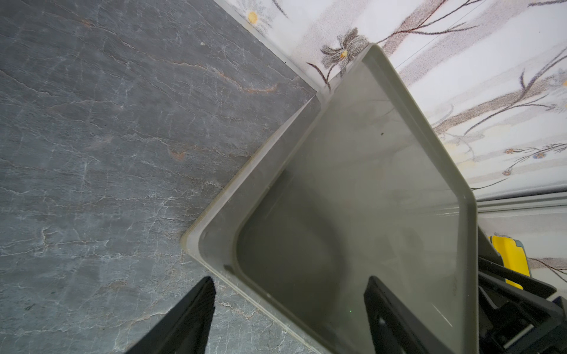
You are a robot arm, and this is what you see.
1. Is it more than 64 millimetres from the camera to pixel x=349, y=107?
Yes.
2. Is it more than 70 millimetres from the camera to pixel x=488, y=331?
Yes.
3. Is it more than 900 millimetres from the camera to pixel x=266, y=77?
No.
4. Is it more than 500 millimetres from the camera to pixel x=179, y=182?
No.
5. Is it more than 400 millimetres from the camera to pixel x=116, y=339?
No.
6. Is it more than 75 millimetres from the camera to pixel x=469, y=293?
Yes.
